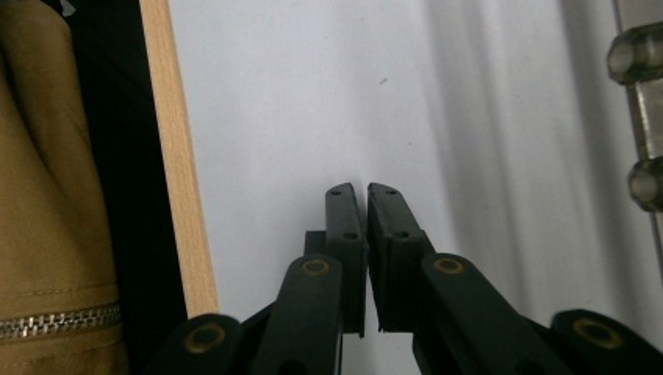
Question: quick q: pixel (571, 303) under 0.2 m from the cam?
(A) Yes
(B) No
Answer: (A)

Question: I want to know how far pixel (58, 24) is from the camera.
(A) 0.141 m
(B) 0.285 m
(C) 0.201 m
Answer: (C)

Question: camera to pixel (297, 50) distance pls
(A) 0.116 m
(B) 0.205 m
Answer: (A)

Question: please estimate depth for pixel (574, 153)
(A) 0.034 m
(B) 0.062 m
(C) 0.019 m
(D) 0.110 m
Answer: (D)

